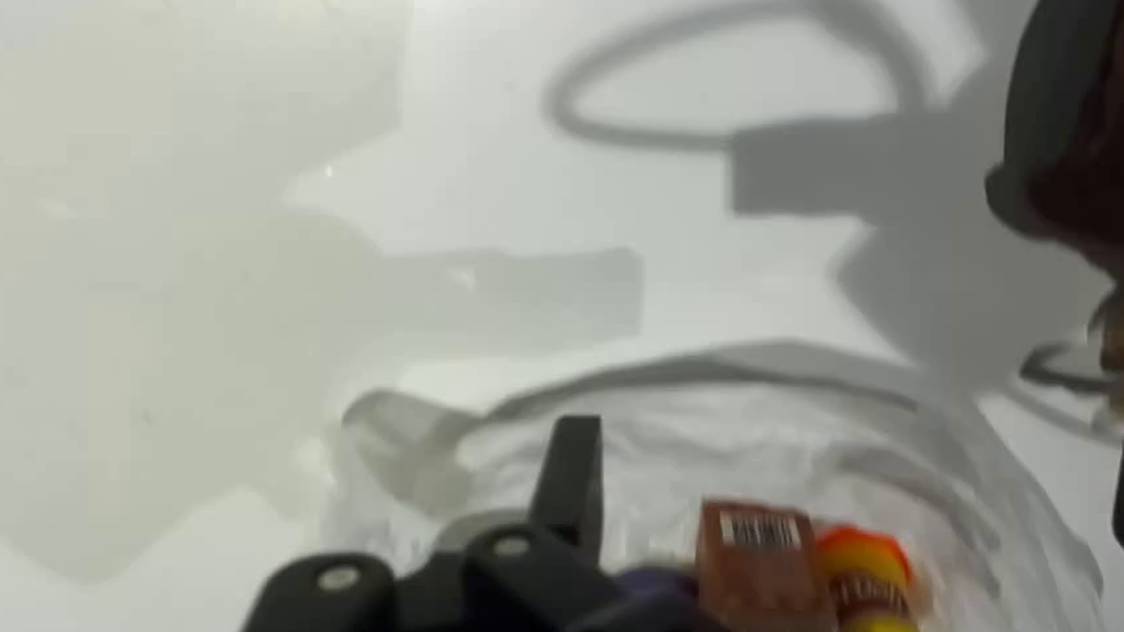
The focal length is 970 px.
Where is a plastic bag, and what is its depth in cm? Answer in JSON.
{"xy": [721, 429], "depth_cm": 33.3}
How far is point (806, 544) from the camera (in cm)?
36.9
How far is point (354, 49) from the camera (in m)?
0.313
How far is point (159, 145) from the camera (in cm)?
32.3
